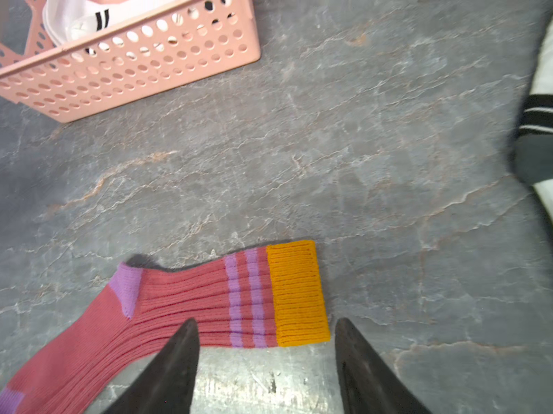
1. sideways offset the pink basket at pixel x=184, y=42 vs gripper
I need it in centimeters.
7.9 centimeters left.
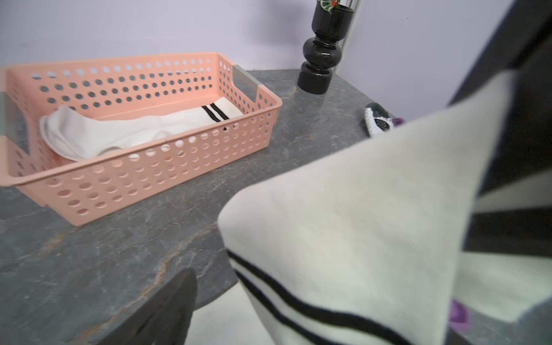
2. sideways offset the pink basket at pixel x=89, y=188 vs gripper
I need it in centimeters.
18.4 centimeters left.
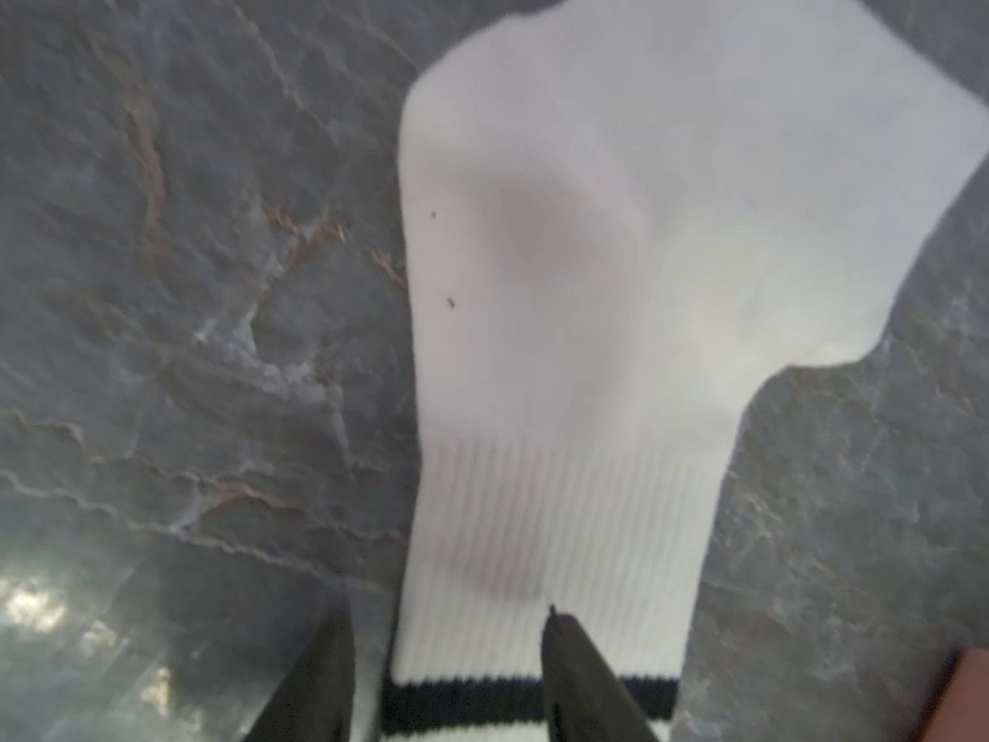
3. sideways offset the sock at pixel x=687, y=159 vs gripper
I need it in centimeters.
5.3 centimeters right.
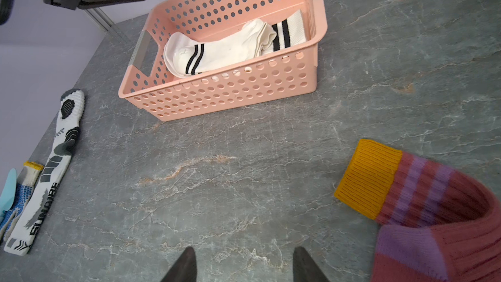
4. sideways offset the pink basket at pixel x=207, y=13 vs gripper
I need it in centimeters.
6.8 centimeters left.
